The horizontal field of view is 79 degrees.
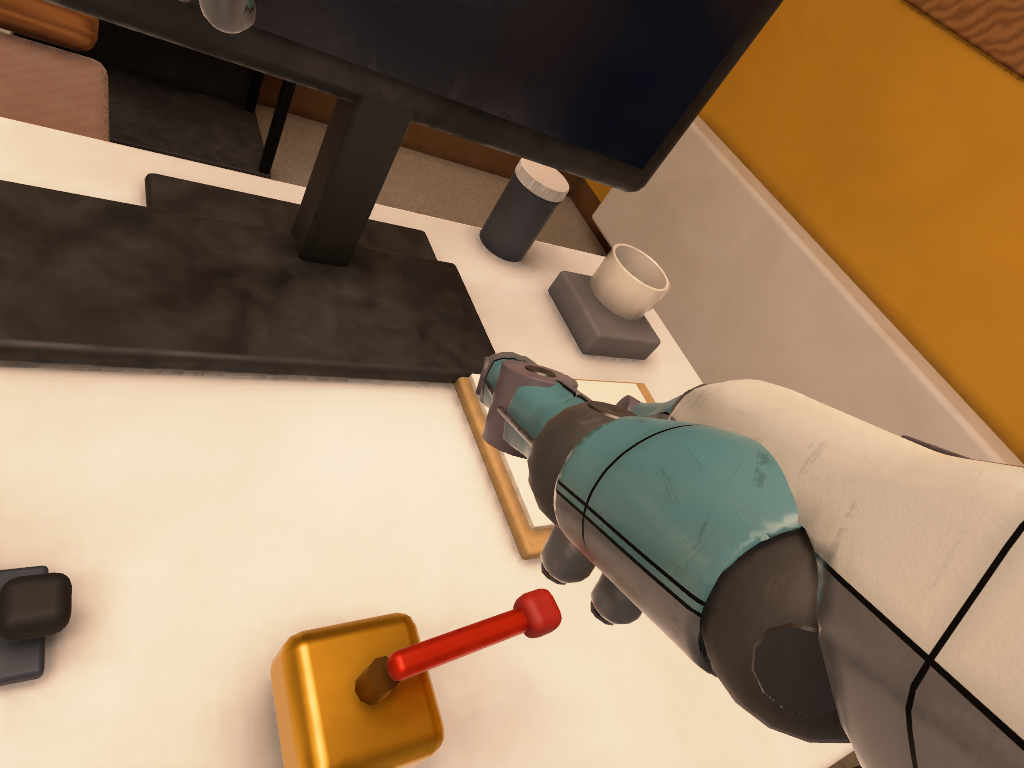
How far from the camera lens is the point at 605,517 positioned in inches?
4.46

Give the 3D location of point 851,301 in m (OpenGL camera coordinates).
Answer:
(0.981, 0.238, -1.791)

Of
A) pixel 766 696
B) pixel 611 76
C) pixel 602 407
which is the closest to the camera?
pixel 766 696

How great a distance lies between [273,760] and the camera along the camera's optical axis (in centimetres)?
34.6

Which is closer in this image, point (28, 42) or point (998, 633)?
point (998, 633)

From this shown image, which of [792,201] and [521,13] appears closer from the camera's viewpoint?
[521,13]

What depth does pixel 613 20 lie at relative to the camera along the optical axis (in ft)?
1.680

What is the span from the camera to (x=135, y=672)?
0.341m

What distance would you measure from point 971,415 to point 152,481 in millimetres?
1870

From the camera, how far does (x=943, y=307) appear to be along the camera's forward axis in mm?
1751

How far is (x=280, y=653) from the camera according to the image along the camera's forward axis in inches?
13.04

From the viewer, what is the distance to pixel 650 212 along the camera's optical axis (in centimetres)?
240.8

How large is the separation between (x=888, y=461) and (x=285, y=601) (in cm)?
39.9

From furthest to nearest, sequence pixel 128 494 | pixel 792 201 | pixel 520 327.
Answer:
pixel 792 201, pixel 520 327, pixel 128 494

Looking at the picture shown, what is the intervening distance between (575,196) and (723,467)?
3.068 metres

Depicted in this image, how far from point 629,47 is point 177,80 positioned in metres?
1.897

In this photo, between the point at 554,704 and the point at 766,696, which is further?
the point at 554,704

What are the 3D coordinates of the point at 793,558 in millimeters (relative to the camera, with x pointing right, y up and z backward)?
(40, -25, -87)

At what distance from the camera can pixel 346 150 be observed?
527mm

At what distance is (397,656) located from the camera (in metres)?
0.314

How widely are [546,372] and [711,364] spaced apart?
6.875ft

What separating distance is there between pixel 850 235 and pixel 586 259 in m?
1.407

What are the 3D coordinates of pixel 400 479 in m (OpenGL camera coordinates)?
(-0.093, -0.079, -0.515)
